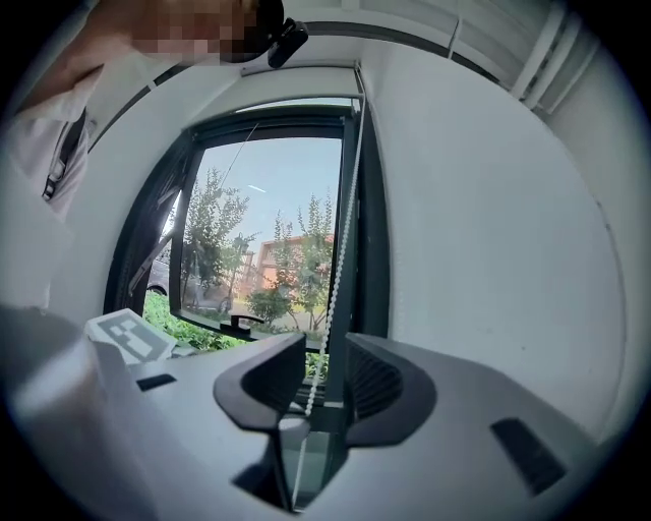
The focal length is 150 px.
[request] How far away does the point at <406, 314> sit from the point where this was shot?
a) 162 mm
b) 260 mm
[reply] a)
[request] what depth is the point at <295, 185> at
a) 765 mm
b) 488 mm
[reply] b)
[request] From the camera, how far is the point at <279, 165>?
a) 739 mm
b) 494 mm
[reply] b)
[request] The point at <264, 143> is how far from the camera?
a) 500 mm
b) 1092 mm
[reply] a)
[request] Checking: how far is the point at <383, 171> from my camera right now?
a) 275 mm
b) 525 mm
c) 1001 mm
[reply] a)
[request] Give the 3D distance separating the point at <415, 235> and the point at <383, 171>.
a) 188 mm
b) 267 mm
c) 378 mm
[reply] a)
